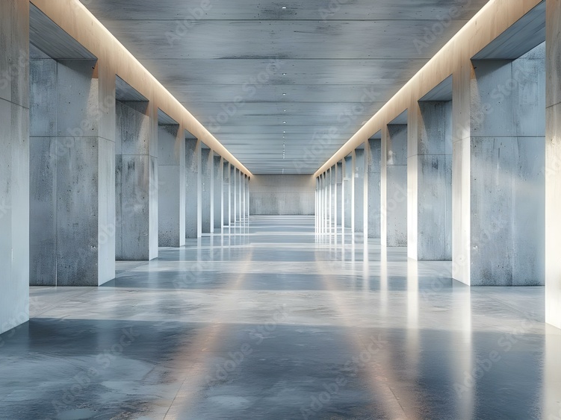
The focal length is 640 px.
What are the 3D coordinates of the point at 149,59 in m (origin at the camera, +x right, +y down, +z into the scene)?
(-3.56, -4.09, 17.37)

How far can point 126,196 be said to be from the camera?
19859 millimetres

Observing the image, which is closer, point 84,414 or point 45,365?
point 84,414

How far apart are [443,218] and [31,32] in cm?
1340

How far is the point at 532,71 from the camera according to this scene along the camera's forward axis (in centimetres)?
1451

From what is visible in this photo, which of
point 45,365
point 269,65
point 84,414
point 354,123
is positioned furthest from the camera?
point 354,123

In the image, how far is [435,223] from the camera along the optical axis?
67.0 feet

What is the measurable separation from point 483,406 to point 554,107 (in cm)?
582

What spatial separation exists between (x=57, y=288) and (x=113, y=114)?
4.45 m

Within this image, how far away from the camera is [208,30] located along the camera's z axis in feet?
46.8

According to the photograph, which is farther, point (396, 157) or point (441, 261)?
point (396, 157)

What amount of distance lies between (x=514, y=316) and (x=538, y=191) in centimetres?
509

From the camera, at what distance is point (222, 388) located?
616 cm

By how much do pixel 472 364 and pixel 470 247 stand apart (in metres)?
7.56

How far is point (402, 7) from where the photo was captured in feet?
41.5

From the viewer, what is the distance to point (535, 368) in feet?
23.0

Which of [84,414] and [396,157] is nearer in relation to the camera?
[84,414]

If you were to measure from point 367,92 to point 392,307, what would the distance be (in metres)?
12.5

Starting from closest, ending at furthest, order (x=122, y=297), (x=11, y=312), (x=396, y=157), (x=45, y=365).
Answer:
(x=45, y=365)
(x=11, y=312)
(x=122, y=297)
(x=396, y=157)

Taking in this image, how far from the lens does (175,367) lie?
6.99 m

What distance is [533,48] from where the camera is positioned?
14.4m

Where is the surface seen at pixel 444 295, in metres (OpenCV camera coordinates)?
(3.23, 1.69, 12.60)

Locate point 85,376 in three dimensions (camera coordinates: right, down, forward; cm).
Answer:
(-201, 172, 661)
